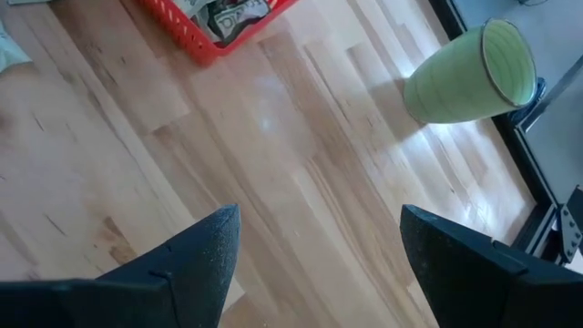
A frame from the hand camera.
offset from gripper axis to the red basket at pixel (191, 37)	Left 0.085 metres / up 0.067 metres
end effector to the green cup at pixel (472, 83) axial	0.178 metres
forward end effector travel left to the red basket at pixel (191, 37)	0.132 metres
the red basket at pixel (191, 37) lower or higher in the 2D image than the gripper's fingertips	Higher
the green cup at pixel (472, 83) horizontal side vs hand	Right
